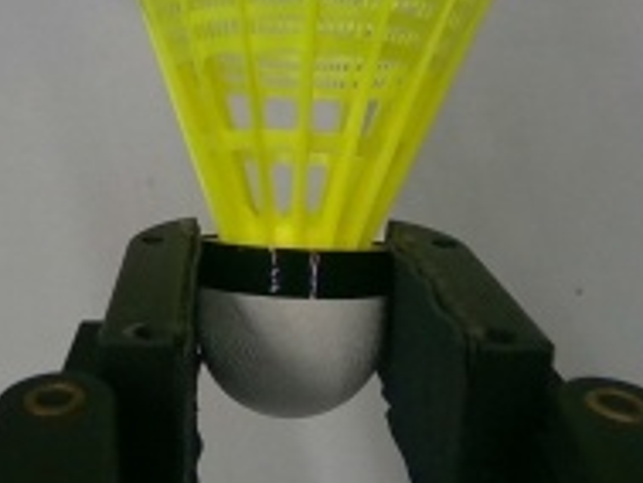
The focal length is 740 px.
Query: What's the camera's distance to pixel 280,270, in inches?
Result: 3.5 inches
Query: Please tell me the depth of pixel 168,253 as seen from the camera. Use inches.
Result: 3.5 inches
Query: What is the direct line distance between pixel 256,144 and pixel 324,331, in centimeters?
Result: 2.4 centimeters
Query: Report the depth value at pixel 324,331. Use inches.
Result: 3.5 inches
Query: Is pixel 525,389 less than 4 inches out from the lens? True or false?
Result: true
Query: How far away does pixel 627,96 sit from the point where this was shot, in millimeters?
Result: 189 millimeters
